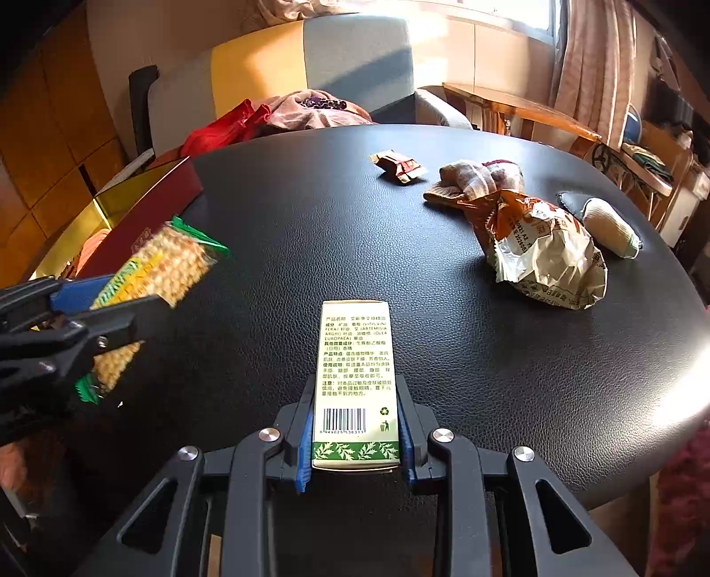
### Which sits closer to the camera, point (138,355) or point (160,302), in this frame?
point (160,302)

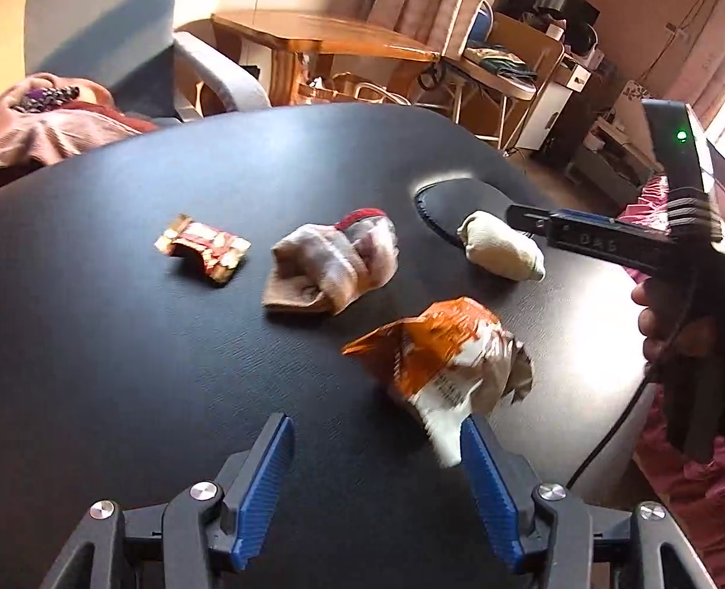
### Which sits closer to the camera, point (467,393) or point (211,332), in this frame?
point (467,393)

